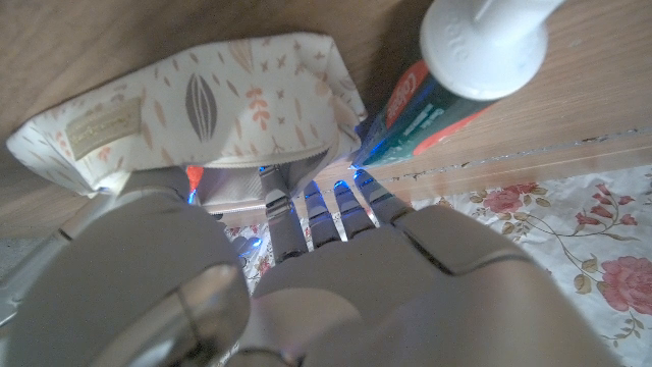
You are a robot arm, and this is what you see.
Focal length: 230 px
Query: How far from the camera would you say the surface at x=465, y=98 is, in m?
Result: 0.073 m
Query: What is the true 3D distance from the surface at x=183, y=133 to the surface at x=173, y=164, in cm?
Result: 1.2 cm
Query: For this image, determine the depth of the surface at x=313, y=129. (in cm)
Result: 8.7 cm
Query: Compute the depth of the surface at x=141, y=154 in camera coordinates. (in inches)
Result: 3.4 in
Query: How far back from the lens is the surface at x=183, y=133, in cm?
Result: 8.5 cm
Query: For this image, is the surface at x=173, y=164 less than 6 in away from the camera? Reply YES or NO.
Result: YES
